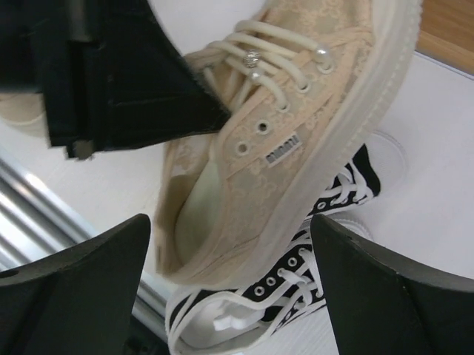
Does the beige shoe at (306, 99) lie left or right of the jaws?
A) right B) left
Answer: A
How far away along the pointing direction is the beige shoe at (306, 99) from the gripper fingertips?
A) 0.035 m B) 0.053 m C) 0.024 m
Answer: B
